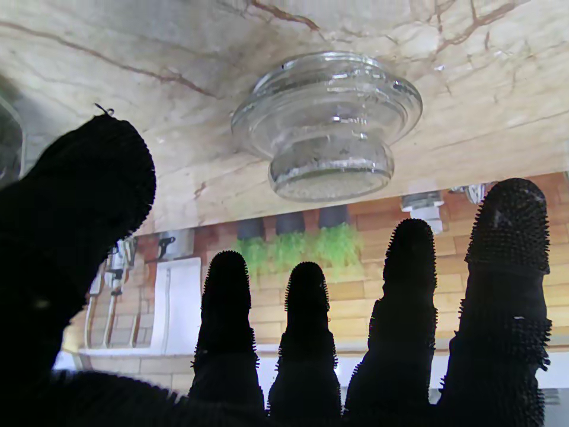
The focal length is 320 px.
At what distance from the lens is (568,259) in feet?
1.320

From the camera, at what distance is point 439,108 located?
192mm

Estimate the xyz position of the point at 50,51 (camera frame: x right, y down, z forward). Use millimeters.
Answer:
(-87, -61, 130)

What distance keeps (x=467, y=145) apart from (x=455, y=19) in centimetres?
15.5

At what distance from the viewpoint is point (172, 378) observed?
0.605 meters

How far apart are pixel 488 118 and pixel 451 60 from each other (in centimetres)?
8.4

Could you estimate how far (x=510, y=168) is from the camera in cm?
32.6

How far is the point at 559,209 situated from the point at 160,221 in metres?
0.550

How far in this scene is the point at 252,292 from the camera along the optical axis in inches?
22.94

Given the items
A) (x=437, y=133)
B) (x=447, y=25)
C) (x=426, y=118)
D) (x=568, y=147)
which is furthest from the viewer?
(x=568, y=147)

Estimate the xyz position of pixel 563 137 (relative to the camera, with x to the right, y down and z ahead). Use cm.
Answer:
(23.1, -6.3, 24.8)

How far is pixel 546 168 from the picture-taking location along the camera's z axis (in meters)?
0.336

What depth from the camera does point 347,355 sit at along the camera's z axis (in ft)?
1.597

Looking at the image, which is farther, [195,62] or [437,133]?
[437,133]

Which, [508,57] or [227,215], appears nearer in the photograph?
[508,57]

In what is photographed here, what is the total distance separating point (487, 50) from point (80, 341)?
860mm

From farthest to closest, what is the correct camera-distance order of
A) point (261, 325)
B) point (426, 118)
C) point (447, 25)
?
1. point (261, 325)
2. point (426, 118)
3. point (447, 25)

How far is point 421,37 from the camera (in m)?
0.131

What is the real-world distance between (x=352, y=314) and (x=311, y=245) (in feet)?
0.437

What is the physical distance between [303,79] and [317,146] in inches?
1.08

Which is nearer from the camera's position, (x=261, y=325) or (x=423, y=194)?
(x=423, y=194)

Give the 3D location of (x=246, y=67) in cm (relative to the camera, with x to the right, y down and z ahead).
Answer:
(-1.6, -6.3, 14.6)

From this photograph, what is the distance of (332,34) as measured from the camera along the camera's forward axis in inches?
5.03
